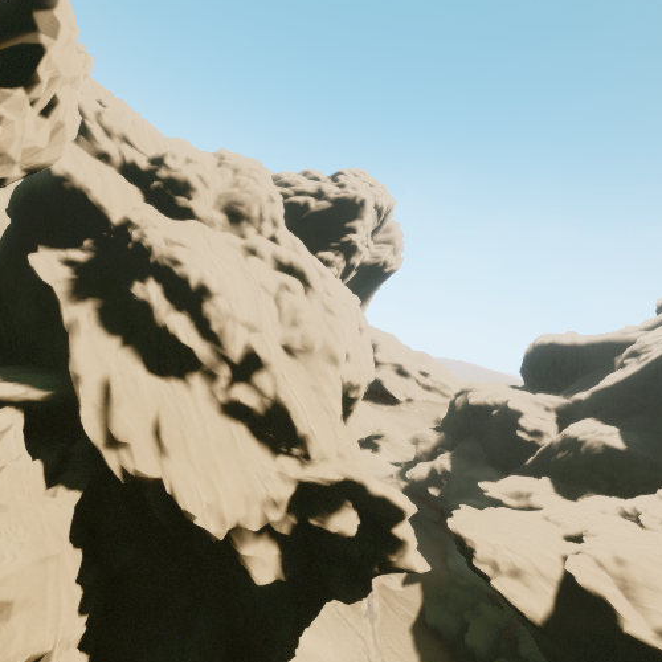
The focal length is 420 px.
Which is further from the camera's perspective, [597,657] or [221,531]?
[597,657]

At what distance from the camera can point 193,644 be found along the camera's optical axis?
21599mm

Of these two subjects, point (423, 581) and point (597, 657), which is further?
point (423, 581)

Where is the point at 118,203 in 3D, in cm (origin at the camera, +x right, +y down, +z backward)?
(-1589, -961, -3177)

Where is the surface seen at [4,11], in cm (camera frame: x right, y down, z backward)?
(-1225, -1203, -1586)

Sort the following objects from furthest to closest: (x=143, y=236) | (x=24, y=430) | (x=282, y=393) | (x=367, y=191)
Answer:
1. (x=367, y=191)
2. (x=143, y=236)
3. (x=282, y=393)
4. (x=24, y=430)

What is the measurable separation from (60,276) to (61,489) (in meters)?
14.2

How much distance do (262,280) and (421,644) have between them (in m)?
40.2

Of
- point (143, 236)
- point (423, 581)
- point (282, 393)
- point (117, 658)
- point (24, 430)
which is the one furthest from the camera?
point (423, 581)

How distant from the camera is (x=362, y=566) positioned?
25.5m

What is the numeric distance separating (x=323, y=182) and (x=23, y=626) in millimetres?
53251

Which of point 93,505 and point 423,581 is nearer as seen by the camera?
point 93,505

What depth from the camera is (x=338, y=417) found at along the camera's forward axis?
28.9m

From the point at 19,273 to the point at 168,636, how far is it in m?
24.0

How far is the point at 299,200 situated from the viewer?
51653 mm

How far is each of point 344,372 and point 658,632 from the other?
25.5 metres

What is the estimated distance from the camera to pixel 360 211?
55.4 metres

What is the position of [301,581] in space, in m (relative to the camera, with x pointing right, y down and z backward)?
(-1.71, 14.37, -24.73)

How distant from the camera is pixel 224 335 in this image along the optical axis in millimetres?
27821

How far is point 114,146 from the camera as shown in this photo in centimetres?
3633

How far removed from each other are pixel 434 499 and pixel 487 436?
15726 mm

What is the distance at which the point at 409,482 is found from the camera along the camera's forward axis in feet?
227

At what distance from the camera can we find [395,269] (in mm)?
66670
